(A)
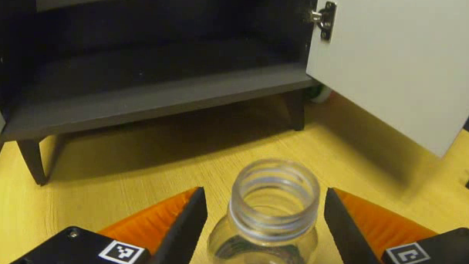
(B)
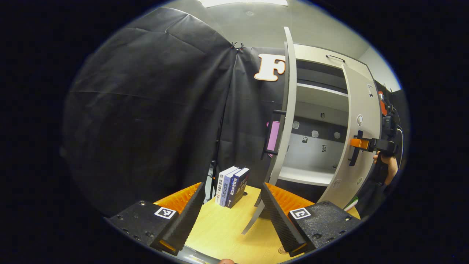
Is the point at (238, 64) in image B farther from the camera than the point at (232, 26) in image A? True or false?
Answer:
True.
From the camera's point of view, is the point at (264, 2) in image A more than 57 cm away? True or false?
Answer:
False.
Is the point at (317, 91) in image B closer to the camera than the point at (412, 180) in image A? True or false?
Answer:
False.
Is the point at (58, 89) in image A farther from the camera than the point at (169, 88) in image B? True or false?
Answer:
False.
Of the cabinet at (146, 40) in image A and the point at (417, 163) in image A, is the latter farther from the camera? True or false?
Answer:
False.
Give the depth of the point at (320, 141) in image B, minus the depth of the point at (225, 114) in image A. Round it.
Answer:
12 cm.
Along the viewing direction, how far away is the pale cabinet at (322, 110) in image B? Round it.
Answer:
56 cm.
